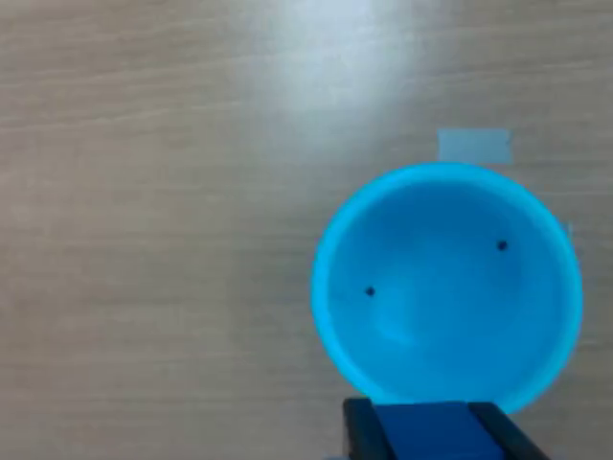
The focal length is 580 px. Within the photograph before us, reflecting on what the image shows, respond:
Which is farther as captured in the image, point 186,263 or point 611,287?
point 186,263

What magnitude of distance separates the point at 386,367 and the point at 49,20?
0.255 m

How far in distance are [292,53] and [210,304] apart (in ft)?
0.457

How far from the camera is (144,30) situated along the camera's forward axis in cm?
31.2

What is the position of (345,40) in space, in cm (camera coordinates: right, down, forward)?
(2.0, -9.5, 29.3)

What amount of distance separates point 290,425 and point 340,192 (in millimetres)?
128

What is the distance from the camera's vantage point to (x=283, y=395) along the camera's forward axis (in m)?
0.315

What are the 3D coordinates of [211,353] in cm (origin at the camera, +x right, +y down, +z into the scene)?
(-5.2, 6.6, 32.1)

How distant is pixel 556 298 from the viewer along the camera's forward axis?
0.223 m

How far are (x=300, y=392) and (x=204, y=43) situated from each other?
191 mm

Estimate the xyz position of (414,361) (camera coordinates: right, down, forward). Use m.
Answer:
(0.050, 0.060, 0.269)

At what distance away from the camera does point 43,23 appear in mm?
323

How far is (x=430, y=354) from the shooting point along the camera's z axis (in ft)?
0.925

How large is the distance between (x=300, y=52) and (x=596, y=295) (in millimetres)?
187

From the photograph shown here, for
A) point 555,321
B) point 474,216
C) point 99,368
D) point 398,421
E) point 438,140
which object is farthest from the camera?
point 99,368

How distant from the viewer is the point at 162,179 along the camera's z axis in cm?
31.8

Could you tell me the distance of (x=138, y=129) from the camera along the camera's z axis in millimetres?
318

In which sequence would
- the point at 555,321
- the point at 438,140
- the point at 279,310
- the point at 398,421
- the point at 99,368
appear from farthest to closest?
the point at 99,368 → the point at 279,310 → the point at 438,140 → the point at 555,321 → the point at 398,421

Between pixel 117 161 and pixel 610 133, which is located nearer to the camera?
pixel 610 133

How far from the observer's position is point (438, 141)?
0.289 meters

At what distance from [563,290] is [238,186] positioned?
16.7 cm

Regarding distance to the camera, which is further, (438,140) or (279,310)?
(279,310)

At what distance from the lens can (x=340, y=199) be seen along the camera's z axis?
0.301m
